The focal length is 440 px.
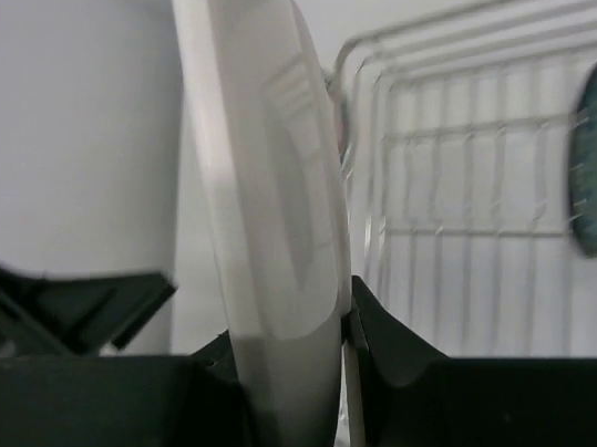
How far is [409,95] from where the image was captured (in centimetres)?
50.7

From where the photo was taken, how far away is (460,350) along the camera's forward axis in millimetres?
443

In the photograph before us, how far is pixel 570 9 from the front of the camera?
1.289 feet

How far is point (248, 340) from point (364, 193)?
1.578 ft

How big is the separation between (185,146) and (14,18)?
0.33 meters

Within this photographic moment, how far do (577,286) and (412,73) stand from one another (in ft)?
0.96

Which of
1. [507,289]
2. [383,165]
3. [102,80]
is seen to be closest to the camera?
[507,289]

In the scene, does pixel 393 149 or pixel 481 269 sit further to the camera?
pixel 393 149

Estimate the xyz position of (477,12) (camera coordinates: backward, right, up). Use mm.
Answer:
(-460, 196, 231)

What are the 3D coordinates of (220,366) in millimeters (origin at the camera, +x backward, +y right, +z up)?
(-74, -13, -24)

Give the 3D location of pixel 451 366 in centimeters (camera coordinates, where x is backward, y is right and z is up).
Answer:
(-3.3, 1.2, -1.1)

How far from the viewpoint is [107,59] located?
2.749 feet

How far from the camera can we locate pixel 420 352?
0.261 feet

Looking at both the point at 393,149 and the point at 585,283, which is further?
the point at 393,149

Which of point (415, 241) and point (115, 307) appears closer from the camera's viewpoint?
point (115, 307)

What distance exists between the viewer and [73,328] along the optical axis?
309 mm

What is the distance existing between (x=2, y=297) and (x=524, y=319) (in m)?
0.43

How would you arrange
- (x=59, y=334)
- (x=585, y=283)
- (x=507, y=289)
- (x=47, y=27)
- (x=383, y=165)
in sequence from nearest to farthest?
1. (x=59, y=334)
2. (x=585, y=283)
3. (x=507, y=289)
4. (x=383, y=165)
5. (x=47, y=27)

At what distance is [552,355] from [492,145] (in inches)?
8.40

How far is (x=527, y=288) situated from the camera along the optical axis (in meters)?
0.41

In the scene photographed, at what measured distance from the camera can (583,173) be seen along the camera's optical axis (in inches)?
13.71

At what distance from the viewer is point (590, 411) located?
3.0 cm

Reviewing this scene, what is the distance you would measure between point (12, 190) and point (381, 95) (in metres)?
0.60
